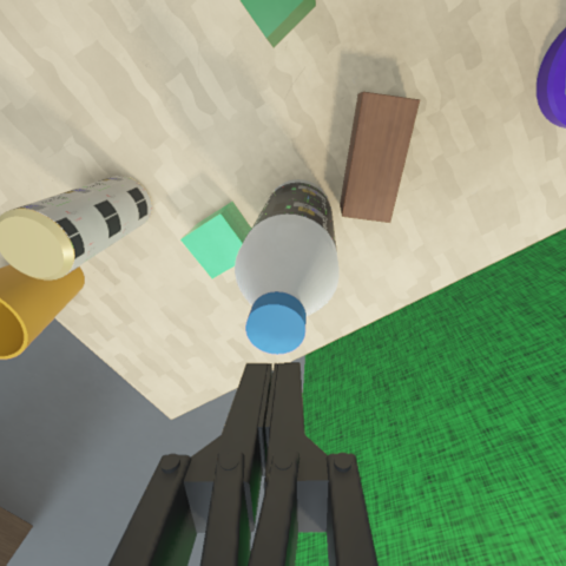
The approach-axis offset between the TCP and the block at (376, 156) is 7.9 in.
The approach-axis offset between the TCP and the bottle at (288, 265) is 2.9 in.
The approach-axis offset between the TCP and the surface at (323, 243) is 3.9 in.
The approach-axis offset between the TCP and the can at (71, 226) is 5.3 in.
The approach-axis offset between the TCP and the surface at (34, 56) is 10.0 in.
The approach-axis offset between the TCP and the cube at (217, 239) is 8.0 in.
